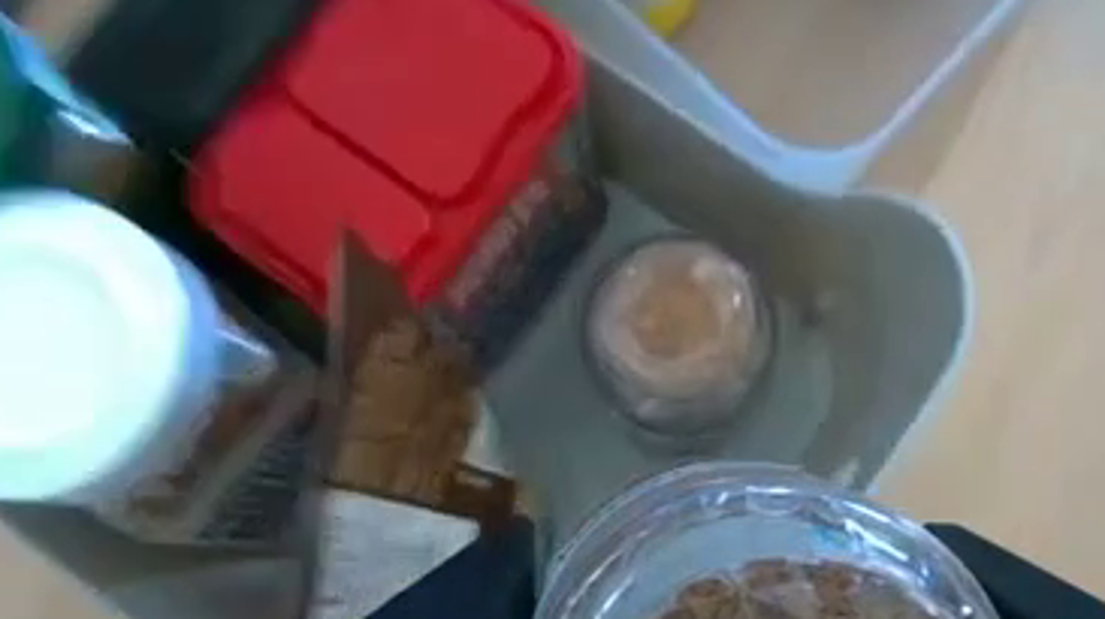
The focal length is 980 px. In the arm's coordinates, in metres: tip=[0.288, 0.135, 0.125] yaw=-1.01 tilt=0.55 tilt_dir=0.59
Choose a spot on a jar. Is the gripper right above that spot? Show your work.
Jar: at (717, 517)
Where the gripper would land: (723, 567)
Error right in the picture ≈ -0.002 m
Error up in the picture ≈ 0.002 m
Picture right, in the arm's axes = (cos(yaw), sin(yaw)) = (cos(-1.01), sin(-1.01)) = (0.532, -0.847)
Picture up, in the arm's axes = (-sin(yaw), cos(yaw)) = (0.847, 0.532)
Move = error right × picture right + error up × picture up = -0.002 × (0.532, -0.847) + 0.002 × (0.847, 0.532) = (0.001, 0.003) m
Goal = tip + move = (0.288, 0.135) + (0.001, 0.003) = (0.289, 0.138) m
Distance to move = √(0.001² + 0.003²) = 0.003 m
Lined up (within 0.02 m)? 0.003 < 0.02, so yes
